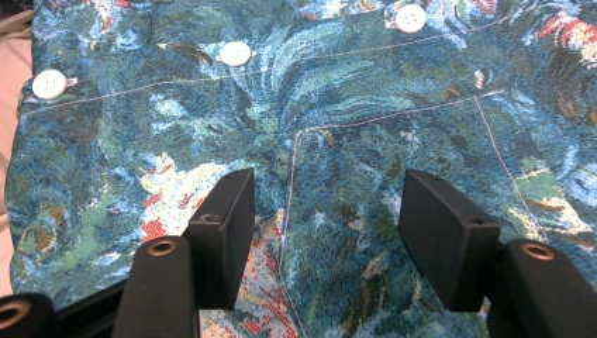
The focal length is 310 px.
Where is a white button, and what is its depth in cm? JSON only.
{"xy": [51, 80], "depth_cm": 13.2}
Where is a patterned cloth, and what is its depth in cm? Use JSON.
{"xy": [356, 102], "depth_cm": 12.5}
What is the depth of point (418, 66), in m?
0.131
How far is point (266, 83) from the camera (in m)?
0.129
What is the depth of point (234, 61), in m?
0.133
